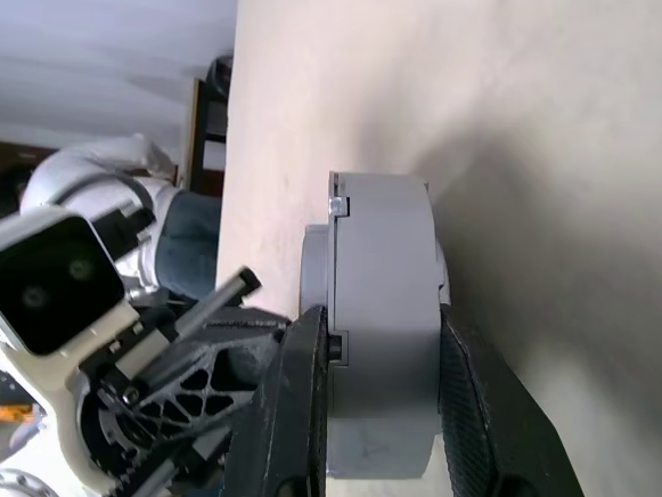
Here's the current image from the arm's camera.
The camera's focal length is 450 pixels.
1. Taking the spot at [142, 383] as the closer one, how much farther is the spot at [123, 233]?
4.9 cm.
2. How far back from the lens is the motor housing at [382, 322]?
8.7 cm.
3. Using depth, how far is the motor housing at [382, 322] from the spot at [458, 123]?
8.2 cm.
4. Depth check: which is nearer the camera, the spot at [644, 466] or the spot at [31, 385]?
The spot at [644, 466].
5. Find the depth of the spot at [124, 293].
16.3 cm.
6. What distance is the spot at [645, 70] from the camera at?
8.8 cm.
7. the depth at the spot at [458, 123]?
14.1 cm.
